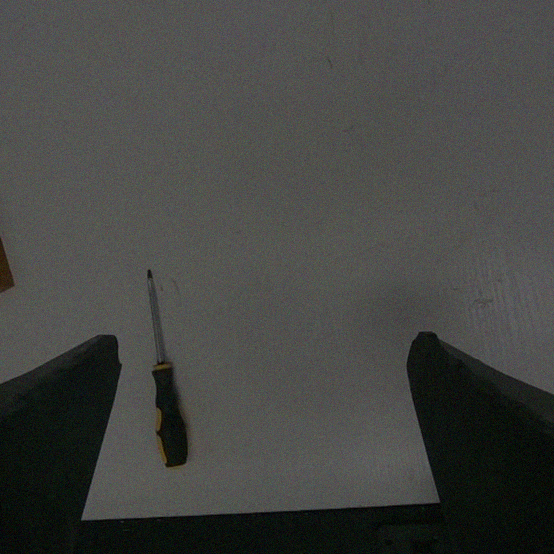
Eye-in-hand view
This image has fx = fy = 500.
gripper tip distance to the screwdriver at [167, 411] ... 0.371 m
